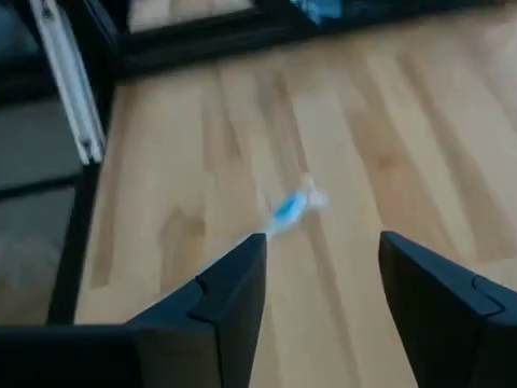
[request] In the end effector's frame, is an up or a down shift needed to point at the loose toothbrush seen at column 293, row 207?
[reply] Down.
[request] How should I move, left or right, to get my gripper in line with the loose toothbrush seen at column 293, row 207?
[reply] Left.
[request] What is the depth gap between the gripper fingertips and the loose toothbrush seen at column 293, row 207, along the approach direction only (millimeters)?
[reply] 156 mm.
